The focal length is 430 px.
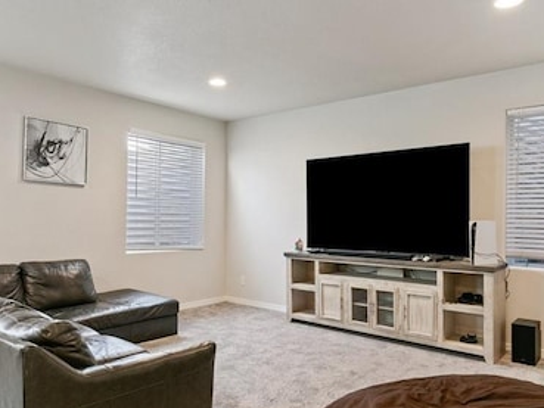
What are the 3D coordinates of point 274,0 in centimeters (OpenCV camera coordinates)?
(2, -131, 280)

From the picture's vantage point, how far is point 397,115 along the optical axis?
4.69 metres

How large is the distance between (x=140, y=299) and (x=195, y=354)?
2.08 meters

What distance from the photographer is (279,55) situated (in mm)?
3736

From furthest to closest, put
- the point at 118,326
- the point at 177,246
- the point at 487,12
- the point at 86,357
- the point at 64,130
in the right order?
the point at 177,246 → the point at 64,130 → the point at 118,326 → the point at 487,12 → the point at 86,357

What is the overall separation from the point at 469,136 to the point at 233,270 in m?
3.56

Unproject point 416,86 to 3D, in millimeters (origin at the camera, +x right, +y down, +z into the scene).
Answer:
(1529, -1240, 4516)

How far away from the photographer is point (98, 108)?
4799mm

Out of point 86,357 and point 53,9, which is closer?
point 86,357

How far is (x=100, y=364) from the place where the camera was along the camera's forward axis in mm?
2010

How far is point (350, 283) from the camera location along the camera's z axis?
450 cm

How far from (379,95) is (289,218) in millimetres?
1873

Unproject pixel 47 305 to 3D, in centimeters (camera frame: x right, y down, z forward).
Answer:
(-199, 91, 381)

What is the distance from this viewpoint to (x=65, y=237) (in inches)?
178

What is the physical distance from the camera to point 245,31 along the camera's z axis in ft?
10.7

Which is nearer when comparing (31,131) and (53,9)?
(53,9)

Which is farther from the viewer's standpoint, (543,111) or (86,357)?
(543,111)

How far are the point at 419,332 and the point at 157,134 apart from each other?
3777 mm

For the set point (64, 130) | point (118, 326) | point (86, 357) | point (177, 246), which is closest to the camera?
point (86, 357)

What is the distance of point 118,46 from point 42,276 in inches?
84.5

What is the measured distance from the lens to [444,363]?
3566 millimetres

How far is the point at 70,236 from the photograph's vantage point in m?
4.55

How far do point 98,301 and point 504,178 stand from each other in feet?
13.2
